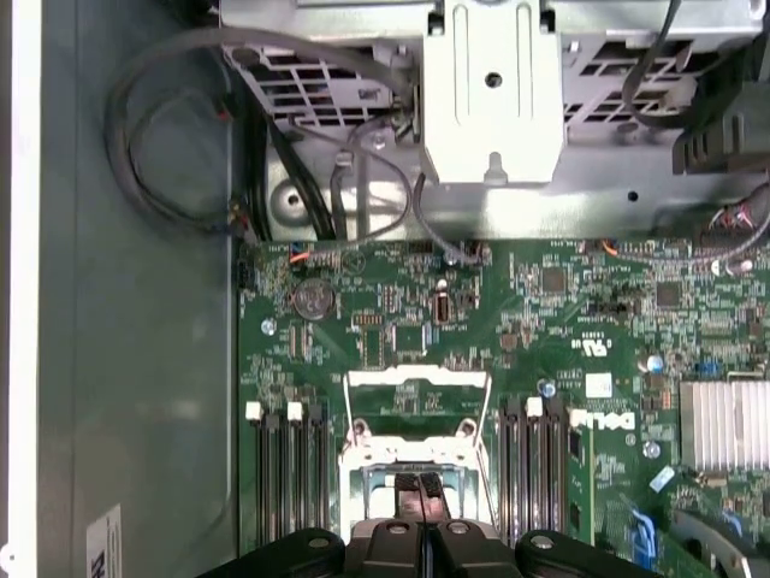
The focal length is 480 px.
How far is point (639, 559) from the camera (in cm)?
23.3
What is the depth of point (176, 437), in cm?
18.6
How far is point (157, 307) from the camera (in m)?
0.171
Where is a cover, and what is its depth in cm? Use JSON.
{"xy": [415, 371], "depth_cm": 24.5}
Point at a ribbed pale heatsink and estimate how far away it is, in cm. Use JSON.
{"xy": [726, 423], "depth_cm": 22.9}
